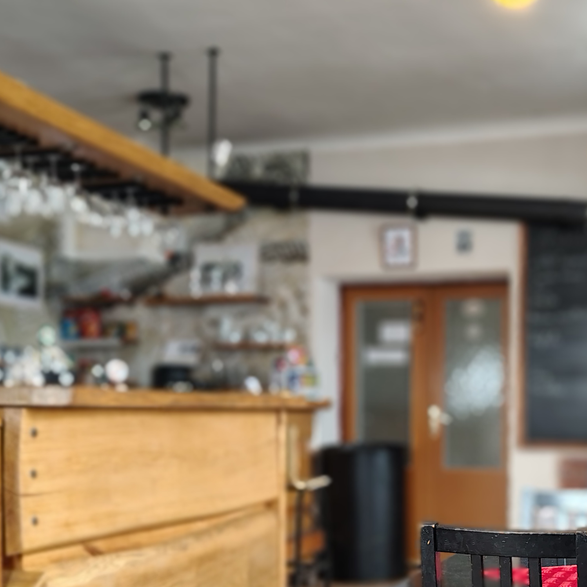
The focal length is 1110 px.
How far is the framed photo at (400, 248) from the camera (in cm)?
759.2
